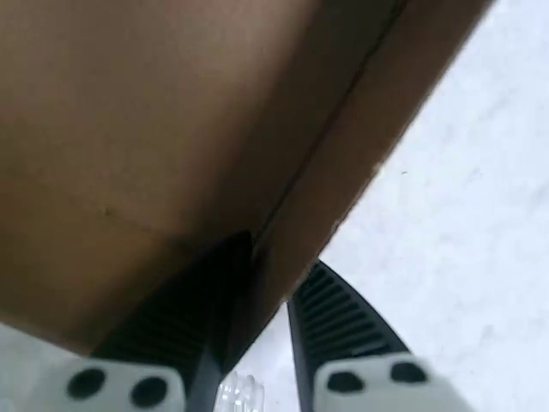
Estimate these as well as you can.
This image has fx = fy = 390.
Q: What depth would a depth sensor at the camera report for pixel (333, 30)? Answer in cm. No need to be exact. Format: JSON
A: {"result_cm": 13}
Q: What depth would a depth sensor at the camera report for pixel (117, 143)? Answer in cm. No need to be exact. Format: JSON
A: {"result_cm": 14}
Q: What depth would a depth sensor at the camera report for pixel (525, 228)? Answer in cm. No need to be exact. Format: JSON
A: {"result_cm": 15}
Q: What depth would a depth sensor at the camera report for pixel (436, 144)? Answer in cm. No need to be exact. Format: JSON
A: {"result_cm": 15}
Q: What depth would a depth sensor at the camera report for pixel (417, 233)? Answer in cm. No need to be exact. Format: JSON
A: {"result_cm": 15}
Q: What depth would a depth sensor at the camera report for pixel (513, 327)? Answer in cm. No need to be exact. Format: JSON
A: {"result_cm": 16}
